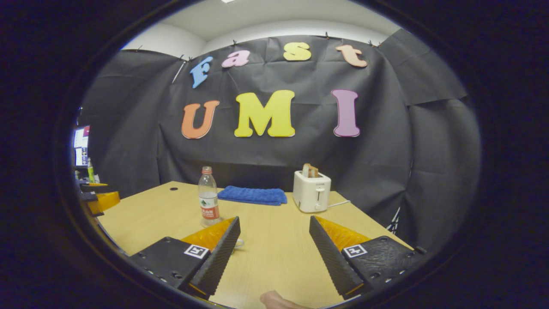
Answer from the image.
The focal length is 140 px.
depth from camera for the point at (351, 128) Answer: approx. 0.638 m
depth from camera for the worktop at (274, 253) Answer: approx. 0.276 m
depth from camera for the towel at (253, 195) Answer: approx. 0.690 m
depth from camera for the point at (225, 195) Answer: approx. 0.652 m
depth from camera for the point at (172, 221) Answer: approx. 0.341 m
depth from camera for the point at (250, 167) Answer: approx. 0.780 m
